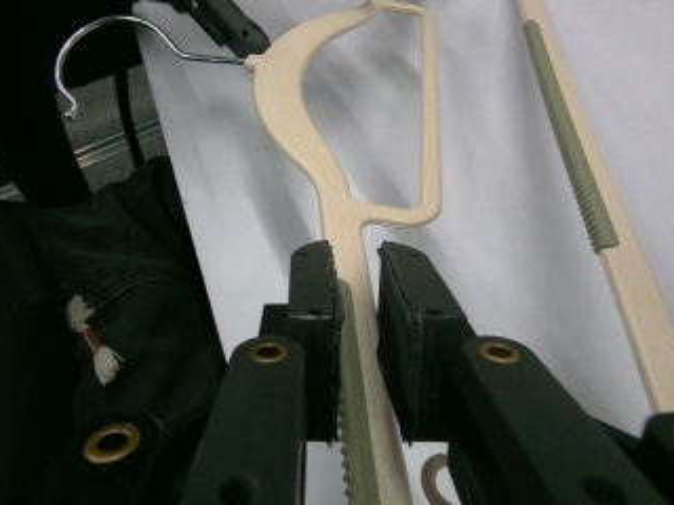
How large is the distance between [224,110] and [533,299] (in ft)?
0.601

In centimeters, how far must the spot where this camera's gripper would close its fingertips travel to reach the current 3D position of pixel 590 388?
8.3

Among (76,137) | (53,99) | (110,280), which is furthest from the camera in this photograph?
(76,137)

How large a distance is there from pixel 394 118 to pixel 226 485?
0.205 metres

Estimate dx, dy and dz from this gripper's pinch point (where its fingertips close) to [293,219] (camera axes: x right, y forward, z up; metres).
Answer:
(-0.022, 0.081, 0.020)

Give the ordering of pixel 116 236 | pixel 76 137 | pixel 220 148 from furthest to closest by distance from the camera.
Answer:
pixel 76 137 → pixel 116 236 → pixel 220 148

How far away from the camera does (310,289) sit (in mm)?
81

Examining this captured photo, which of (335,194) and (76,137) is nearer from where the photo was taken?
(335,194)

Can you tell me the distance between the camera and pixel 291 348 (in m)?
0.068

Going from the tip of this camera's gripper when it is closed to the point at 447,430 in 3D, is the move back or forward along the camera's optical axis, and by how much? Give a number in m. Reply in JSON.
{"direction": "back", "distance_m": 0.038}

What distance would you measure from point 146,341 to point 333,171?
0.196 metres

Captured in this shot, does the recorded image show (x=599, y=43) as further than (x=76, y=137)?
No

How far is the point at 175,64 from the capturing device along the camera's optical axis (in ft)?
0.942

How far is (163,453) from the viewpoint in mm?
54

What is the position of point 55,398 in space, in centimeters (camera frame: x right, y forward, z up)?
(-14.4, 22.6, -7.5)

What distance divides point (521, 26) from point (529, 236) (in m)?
0.149

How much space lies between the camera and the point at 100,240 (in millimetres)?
317

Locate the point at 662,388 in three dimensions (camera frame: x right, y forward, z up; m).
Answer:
(0.063, 0.091, -0.026)

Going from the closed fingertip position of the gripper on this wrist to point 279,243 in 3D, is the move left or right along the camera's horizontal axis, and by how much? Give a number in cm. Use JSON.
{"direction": "left", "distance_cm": 2.7}

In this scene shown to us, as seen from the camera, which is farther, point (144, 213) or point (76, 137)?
point (76, 137)

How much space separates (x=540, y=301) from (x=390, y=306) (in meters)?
0.093

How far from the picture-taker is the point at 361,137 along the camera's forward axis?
22.0 centimetres

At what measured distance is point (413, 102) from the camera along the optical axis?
0.757 feet

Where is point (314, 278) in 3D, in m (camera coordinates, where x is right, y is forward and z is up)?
(-0.004, 0.085, -0.005)

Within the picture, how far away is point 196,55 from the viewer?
0.931 ft

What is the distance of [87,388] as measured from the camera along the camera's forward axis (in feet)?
0.802
